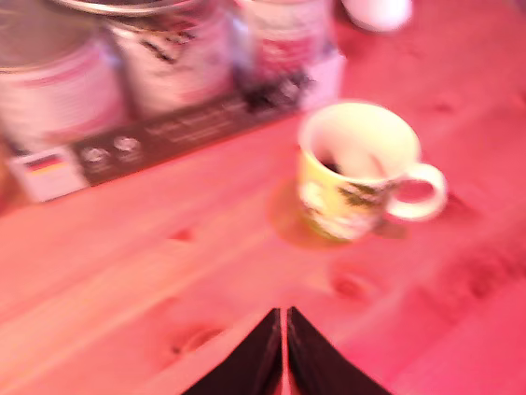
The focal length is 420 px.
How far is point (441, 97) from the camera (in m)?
0.462
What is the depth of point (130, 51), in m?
0.316
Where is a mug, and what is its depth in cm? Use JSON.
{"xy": [359, 149], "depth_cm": 35.2}
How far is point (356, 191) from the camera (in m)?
0.289
